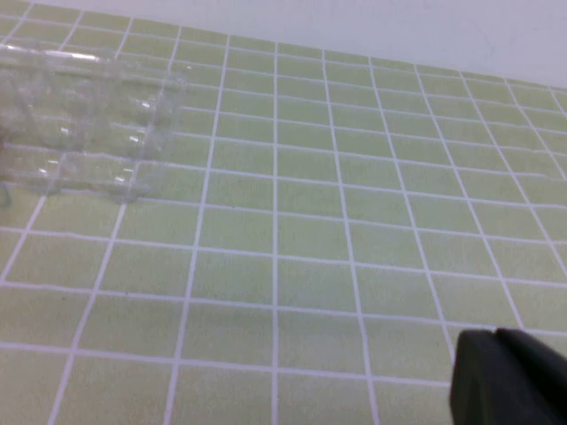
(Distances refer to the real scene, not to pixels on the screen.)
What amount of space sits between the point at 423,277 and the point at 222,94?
224 millimetres

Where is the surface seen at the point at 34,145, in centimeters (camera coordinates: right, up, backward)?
(-15.9, 4.9, -35.5)

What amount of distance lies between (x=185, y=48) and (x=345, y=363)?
1.097 ft

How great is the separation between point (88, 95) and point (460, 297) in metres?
0.30

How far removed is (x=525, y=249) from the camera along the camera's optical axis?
361mm

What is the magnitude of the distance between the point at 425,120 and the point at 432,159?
57 mm

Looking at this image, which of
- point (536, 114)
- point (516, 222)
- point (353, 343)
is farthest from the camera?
point (536, 114)

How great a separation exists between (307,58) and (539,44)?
229 mm

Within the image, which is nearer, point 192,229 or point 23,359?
point 23,359

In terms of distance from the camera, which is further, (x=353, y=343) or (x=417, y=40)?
(x=417, y=40)

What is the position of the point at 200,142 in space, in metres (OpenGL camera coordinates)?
(-0.055, 0.056, -0.388)

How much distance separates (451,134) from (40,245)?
0.33 m

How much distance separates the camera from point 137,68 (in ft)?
1.47

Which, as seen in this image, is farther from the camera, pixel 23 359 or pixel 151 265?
pixel 151 265

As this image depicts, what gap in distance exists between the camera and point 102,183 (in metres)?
0.34

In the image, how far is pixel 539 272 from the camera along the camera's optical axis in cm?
34.8

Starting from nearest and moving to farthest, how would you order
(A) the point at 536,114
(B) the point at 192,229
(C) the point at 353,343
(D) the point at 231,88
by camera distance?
1. (C) the point at 353,343
2. (B) the point at 192,229
3. (D) the point at 231,88
4. (A) the point at 536,114

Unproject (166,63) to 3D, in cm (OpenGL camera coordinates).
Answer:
(-9.4, 13.4, -46.2)

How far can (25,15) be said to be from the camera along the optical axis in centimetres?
48.4

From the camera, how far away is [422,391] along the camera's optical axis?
0.882 ft

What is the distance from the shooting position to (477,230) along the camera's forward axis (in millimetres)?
367

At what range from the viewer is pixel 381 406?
0.26m

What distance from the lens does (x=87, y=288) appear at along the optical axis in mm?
280
